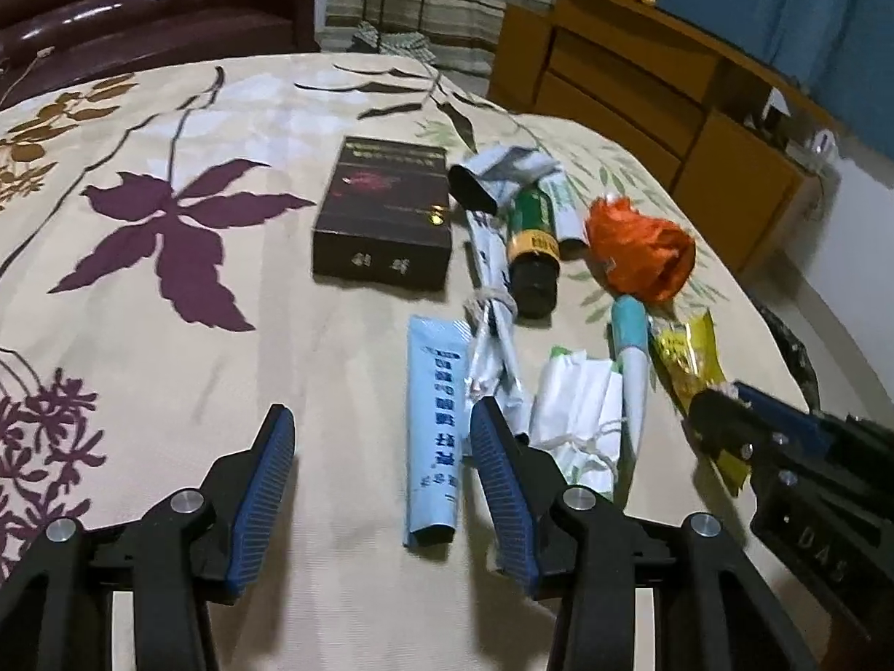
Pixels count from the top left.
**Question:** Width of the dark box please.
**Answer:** The dark box is approximately 53 millimeters in width.

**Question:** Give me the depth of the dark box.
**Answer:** The dark box has a depth from the camera of 173 millimeters.

